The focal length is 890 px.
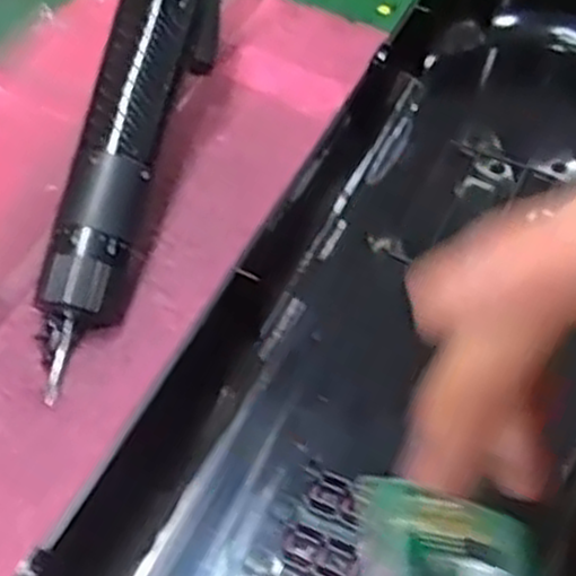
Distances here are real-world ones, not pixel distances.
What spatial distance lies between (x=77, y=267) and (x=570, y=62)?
0.271 meters

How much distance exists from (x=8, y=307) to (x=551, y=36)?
293mm

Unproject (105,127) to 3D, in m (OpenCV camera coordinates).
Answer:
(-0.072, -0.063, 0.343)

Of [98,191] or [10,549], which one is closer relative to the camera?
[10,549]

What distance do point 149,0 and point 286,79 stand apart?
0.097 metres

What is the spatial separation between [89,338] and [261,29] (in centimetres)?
20.5

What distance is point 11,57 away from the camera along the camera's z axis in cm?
44.4

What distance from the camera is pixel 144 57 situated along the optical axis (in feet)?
1.140

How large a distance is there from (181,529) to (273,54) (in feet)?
0.831

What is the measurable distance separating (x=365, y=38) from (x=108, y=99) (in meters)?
0.164

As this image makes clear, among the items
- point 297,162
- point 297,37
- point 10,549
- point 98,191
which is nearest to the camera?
point 10,549

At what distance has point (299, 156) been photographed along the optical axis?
0.407 metres

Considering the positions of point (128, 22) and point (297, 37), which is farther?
point (297, 37)

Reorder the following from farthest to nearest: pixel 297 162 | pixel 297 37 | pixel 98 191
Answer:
1. pixel 297 37
2. pixel 297 162
3. pixel 98 191

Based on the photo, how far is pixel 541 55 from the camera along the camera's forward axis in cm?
44.8

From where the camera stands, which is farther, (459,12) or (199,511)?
(459,12)

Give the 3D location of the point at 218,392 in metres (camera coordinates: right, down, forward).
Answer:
(-0.026, 0.038, 0.328)

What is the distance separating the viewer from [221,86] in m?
0.434

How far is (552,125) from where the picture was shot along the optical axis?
42.9 centimetres

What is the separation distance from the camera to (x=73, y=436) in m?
0.319

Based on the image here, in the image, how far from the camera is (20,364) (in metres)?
0.335

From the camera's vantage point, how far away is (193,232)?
1.232 ft

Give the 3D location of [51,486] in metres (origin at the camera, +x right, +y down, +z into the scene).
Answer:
(-0.082, 0.068, 0.307)
